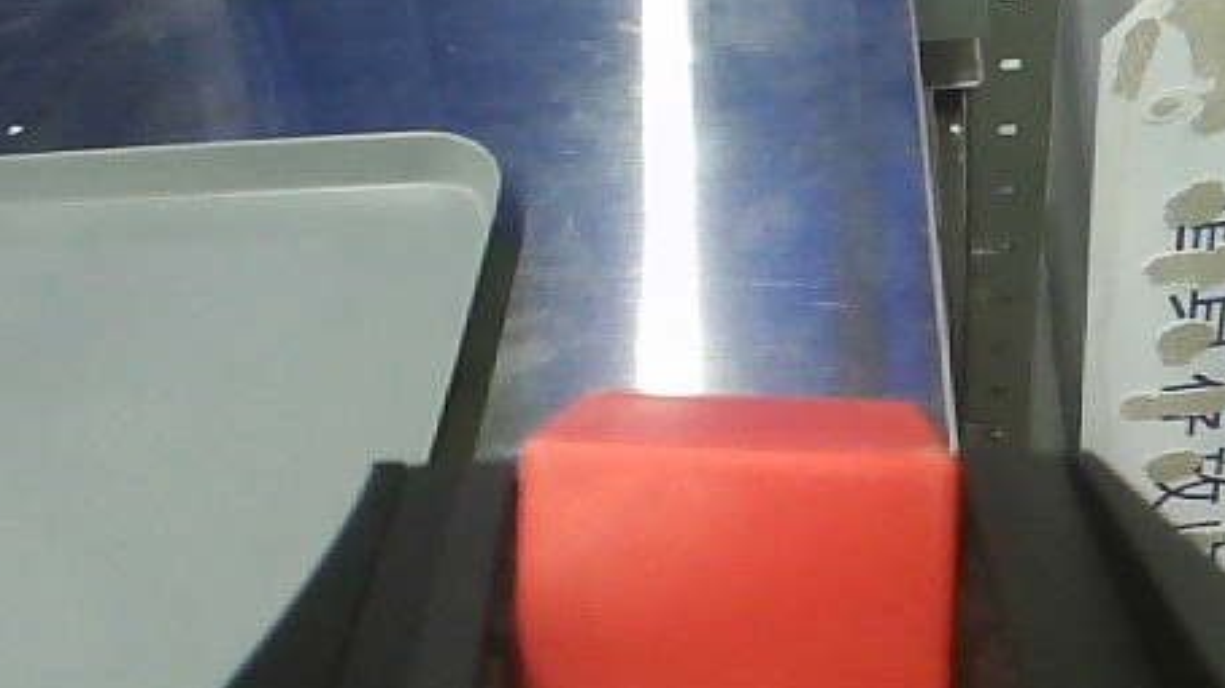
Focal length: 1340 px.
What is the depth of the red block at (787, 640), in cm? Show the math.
Real size ≈ 3.1 cm
Edges: (520, 634), (949, 645)
Size in pixels = sqrt((949 - 520)^2 + (645 - 634)^2) = 429 px
Depth = focal length * real size / size in pixels = 1340 * 3.1 / 429 = 9.7 cm
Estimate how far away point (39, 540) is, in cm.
37.7
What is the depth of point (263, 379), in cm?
41.0
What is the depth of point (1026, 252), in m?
0.892
